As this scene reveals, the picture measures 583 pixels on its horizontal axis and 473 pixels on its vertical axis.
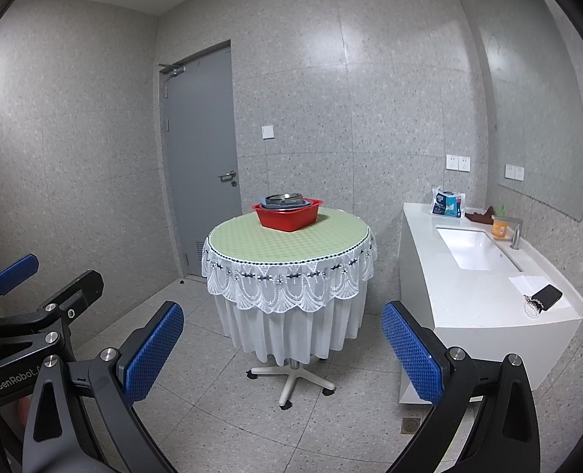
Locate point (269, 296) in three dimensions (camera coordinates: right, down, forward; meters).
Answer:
(-0.058, 0.159, 0.625)

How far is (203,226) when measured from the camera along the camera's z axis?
83.12 inches

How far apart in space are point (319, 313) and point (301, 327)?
0.071 metres

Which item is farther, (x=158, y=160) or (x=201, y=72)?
(x=158, y=160)

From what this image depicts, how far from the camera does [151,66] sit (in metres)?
1.639

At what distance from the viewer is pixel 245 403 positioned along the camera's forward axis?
1.026 meters

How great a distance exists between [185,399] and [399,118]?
2.038m

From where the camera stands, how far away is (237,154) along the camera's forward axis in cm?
168.1

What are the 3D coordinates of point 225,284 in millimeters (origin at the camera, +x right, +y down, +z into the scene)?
(-202, 148, 709)

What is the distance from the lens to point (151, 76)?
1.671 m

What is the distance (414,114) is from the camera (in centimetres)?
117.1

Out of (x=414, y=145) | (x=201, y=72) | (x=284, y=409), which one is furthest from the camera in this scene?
(x=201, y=72)

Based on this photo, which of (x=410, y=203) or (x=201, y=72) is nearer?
(x=410, y=203)

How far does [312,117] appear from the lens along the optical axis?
1.402m

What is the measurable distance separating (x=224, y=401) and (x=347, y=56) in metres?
2.146

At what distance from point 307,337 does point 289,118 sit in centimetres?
133.7

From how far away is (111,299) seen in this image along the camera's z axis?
1.591m

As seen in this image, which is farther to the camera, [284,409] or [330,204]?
[330,204]

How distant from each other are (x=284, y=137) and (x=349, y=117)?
1.500 ft

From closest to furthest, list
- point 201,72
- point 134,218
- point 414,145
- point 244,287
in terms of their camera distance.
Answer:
point 244,287 < point 414,145 < point 201,72 < point 134,218

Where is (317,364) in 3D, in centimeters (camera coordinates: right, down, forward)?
(16.4, 76.5, 128.3)

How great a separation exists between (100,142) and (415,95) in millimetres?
2305

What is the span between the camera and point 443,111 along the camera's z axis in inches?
42.91
